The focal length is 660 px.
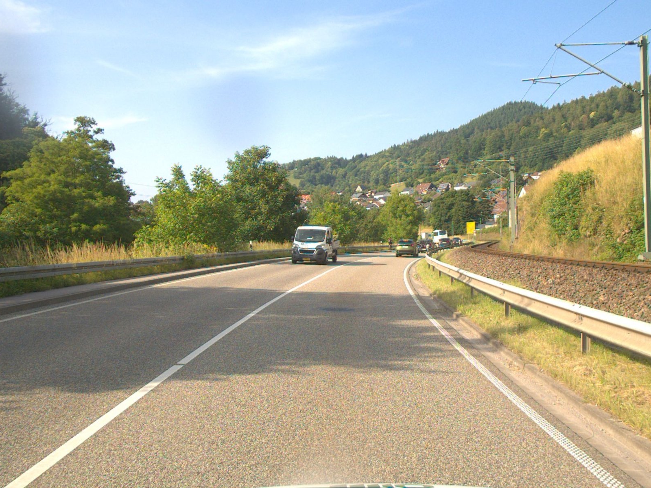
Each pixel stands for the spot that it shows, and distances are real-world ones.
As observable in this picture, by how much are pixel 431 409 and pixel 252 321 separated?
21.5 feet

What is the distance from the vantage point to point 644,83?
2284 centimetres

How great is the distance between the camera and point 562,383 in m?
7.01

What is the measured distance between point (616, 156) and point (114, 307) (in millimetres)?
28891

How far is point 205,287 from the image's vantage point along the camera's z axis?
1982cm

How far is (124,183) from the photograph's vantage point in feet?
201

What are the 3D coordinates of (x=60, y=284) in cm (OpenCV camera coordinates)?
(-716, 105, 1803)

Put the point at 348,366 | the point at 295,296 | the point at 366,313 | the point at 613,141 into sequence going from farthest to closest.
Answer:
the point at 613,141 > the point at 295,296 > the point at 366,313 > the point at 348,366

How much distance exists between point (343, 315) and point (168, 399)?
740 cm

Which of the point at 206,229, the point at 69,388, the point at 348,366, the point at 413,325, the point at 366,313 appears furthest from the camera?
the point at 206,229

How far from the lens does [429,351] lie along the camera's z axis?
9.33m

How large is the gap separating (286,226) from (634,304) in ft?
152

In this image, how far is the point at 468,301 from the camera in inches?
593

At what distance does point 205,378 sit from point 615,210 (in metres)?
27.4

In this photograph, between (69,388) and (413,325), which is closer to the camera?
(69,388)

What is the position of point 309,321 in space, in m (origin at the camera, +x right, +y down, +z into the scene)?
(-0.29, 1.39, 12.34)

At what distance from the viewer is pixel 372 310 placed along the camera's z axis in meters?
14.5

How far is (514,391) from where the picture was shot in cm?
683

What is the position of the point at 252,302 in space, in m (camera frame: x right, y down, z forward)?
(-1.74, 1.34, 15.80)

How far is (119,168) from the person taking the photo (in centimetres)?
5900

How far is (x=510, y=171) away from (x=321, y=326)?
159ft

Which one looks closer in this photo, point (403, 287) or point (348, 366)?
point (348, 366)

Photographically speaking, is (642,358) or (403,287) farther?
(403,287)
